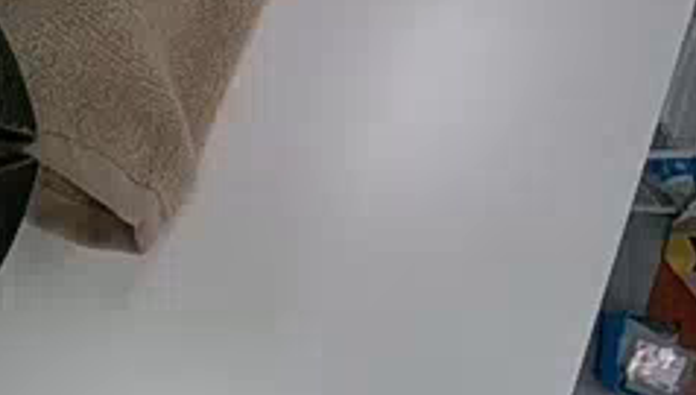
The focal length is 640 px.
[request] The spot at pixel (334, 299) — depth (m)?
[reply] 0.301 meters
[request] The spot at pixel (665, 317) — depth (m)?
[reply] 2.288 meters
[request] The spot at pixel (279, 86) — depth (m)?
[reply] 0.280 meters
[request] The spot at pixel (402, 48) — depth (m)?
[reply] 0.330 meters
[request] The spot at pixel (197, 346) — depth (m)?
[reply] 0.255 meters
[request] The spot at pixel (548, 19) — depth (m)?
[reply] 0.415 meters
